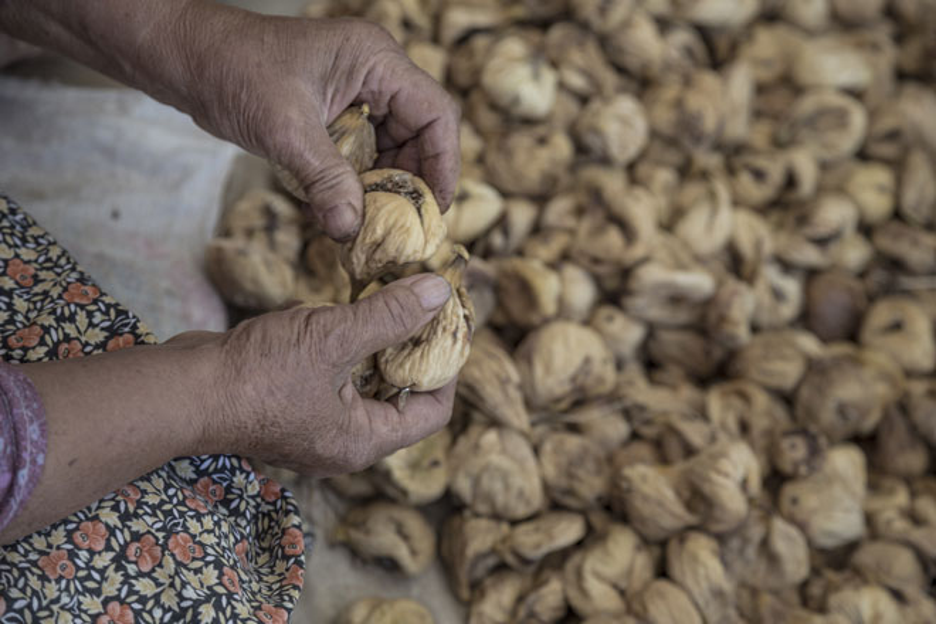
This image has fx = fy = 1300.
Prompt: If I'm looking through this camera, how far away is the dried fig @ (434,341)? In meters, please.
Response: Depth: 0.54 m.

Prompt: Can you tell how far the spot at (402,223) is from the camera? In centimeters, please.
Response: It's about 53 cm away.

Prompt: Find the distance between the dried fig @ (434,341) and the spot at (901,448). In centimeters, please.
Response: It's about 35 cm.

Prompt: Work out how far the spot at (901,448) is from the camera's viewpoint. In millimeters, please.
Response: Approximately 753 mm.

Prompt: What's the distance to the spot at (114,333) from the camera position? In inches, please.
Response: 22 in from the camera.

